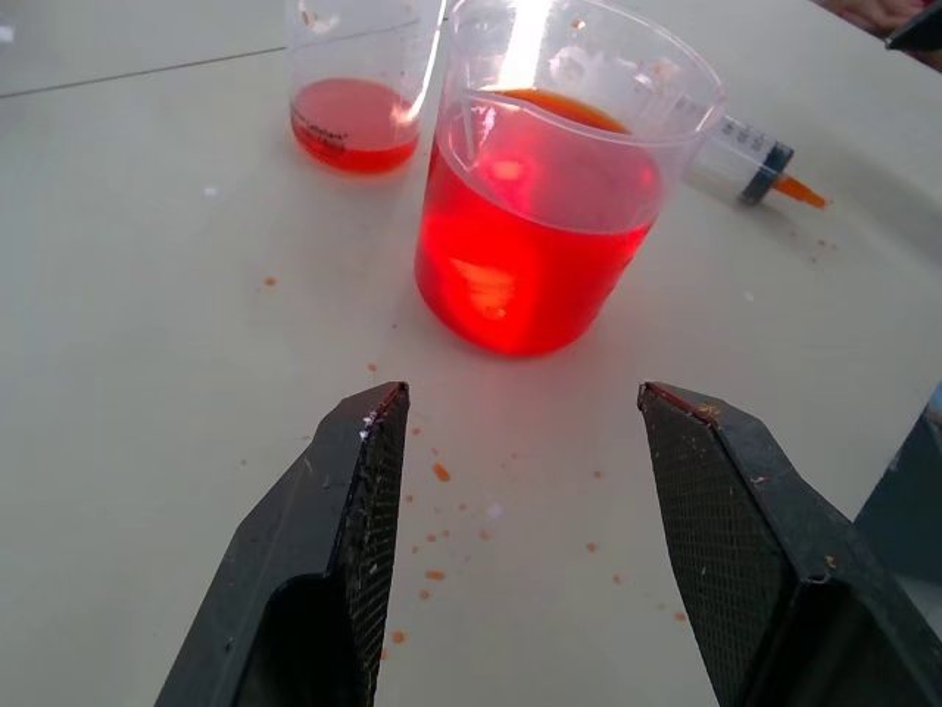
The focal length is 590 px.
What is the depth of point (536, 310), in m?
0.216
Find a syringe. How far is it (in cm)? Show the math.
Position in the image: (741, 161)
Edges: (749, 203), (777, 140)
Span in the image = √((777 − 749)² + (203 − 140)²) = 69 px
Actual span ≈ 3.9 cm
Depth = focal length × actual span ÷ span in the image = 590 × 3.9 ÷ 69 = 33.3 cm
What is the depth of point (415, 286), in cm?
25.1
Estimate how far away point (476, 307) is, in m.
0.220
